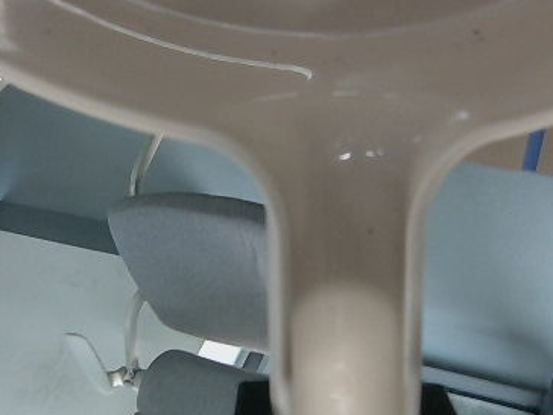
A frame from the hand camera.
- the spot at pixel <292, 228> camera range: 5.5 in.
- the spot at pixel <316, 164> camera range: 5.7 in.
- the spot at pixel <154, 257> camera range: 51.0 in.
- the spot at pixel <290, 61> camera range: 6.5 in.
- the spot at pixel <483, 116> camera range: 5.9 in.
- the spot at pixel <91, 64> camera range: 6.0 in.
